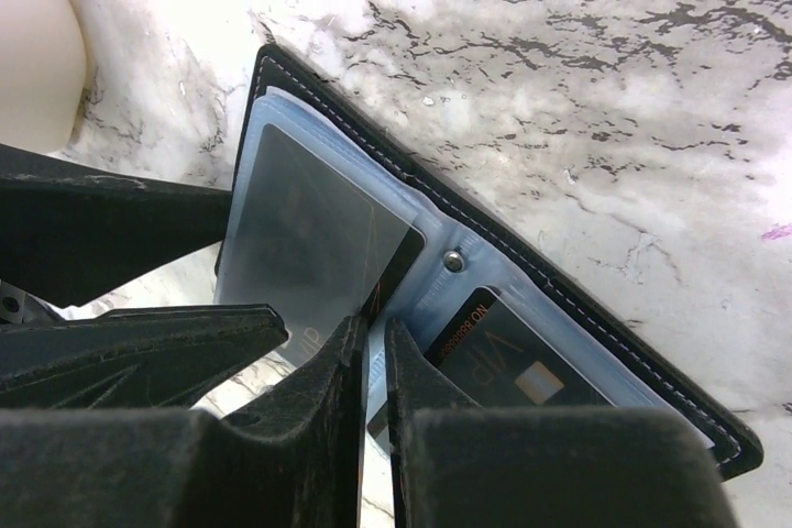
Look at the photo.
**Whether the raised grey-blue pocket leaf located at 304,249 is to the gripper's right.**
No

